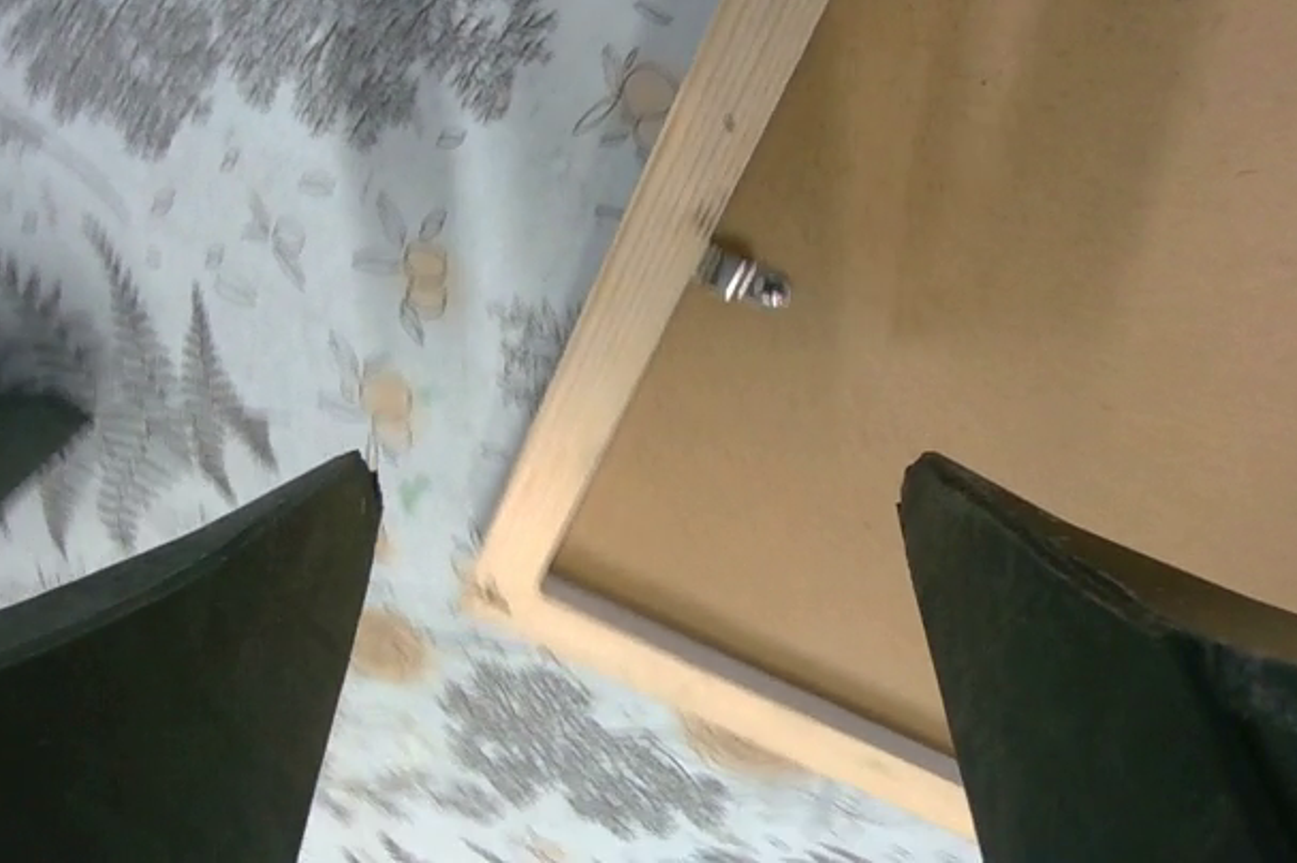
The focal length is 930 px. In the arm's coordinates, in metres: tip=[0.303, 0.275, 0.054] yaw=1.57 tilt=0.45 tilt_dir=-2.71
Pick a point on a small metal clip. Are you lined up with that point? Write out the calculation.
Small metal clip: at (742, 280)
Where the gripper would land: (678, 363)
Offset right in the picture ≈ 0.012 m
Offset up in the picture ≈ 0.019 m
Picture right, in the arm's axes = (cos(yaw), sin(yaw)) = (cos(1.57), sin(1.57)) = (0.001, 1.000)
Picture up, in the arm's axes = (-sin(yaw), cos(yaw)) = (-1.000, 0.001)
Move = offset right × picture right + offset up × picture up = 0.012 × (0.001, 1.000) + 0.019 × (-1.000, 0.001) = (-0.019, 0.012) m
New position = tip + move = (0.303, 0.275) + (-0.019, 0.012) = (0.284, 0.287) m
Length of the move = √((-0.019)² + 0.012²) = 0.022 m
Lined up (within 0.02 m)? 0.022 ≥ 0.02, so no
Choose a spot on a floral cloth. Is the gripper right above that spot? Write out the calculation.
Floral cloth: at (201, 103)
Where the gripper would land: (678, 363)
Offset right in the picture ≈ -0.101 m
Offset up in the picture ≈ 0.047 m
Picture right, in the arm's axes = (cos(yaw), sin(yaw)) = (cos(1.57), sin(1.57)) = (0.001, 1.000)
Picture up, in the arm's axes = (-sin(yaw), cos(yaw)) = (-1.000, 0.001)
Move = offset right × picture right + offset up × picture up = -0.101 × (0.001, 1.000) + 0.047 × (-1.000, 0.001) = (-0.047, -0.101) m
New position = tip + move = (0.303, 0.275) + (-0.047, -0.101) = (0.256, 0.174) m
Length of the move = √((-0.047)² + (-0.101)²) = 0.111 m
Lined up (within 0.02 m)? 0.111 ≥ 0.02, so no
